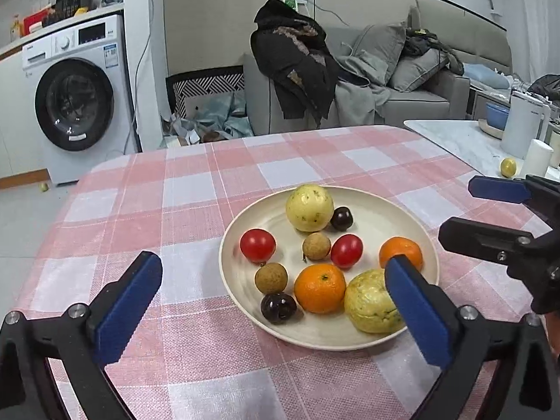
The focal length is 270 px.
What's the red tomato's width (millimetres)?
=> 31 mm
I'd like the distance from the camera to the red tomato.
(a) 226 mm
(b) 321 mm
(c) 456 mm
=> a
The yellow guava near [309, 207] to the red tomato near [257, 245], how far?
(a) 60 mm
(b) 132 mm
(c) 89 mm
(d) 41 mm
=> a
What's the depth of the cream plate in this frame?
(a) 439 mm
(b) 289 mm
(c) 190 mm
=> b
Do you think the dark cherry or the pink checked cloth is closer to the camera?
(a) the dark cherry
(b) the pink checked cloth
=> a
